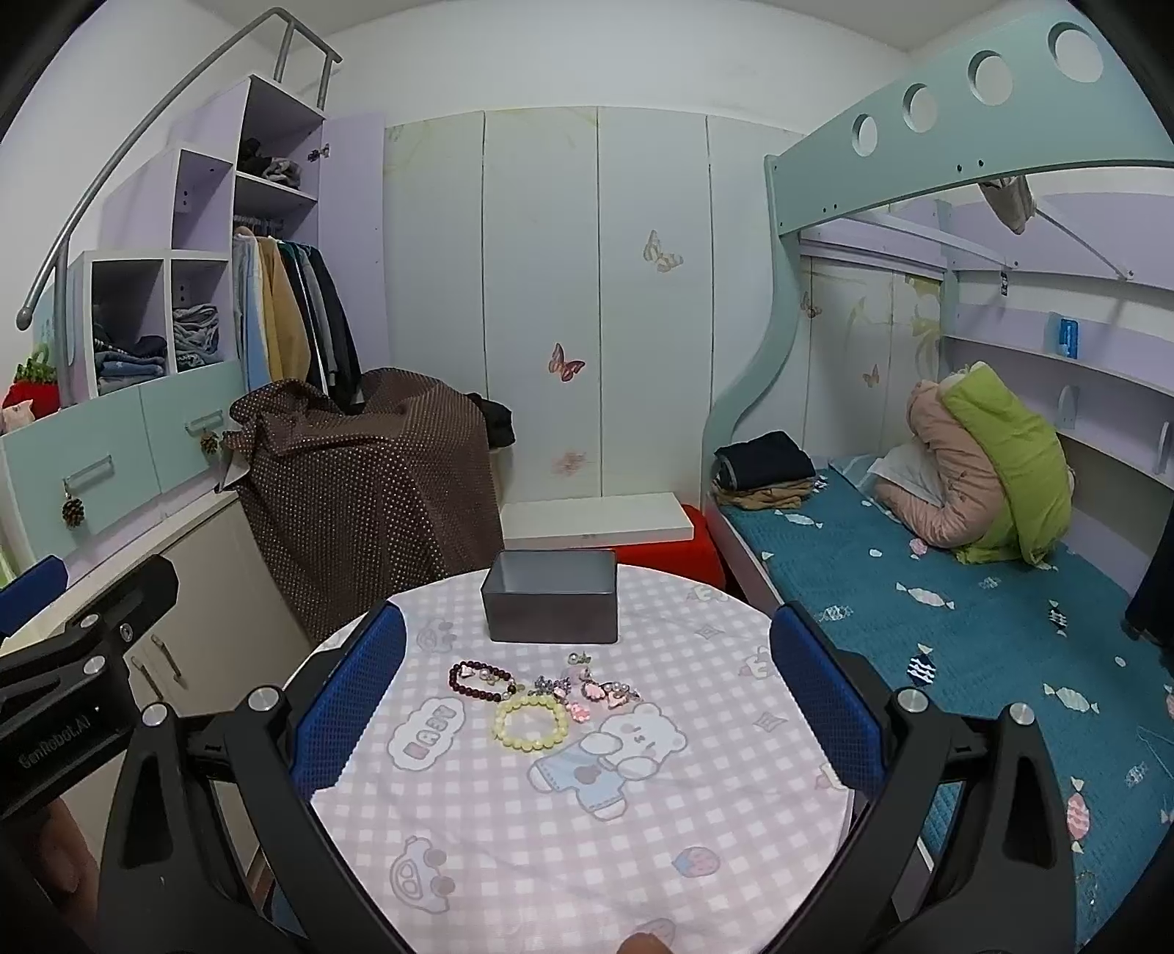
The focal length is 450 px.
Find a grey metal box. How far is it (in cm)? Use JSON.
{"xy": [536, 594], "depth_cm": 45.4}
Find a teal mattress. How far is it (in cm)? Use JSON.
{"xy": [817, 555], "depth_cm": 110.8}
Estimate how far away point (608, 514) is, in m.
1.540
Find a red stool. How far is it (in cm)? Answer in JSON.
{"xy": [695, 558], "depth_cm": 138.9}
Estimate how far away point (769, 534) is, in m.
1.247
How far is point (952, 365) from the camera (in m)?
1.450
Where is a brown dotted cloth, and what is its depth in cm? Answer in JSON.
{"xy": [373, 505], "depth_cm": 86.0}
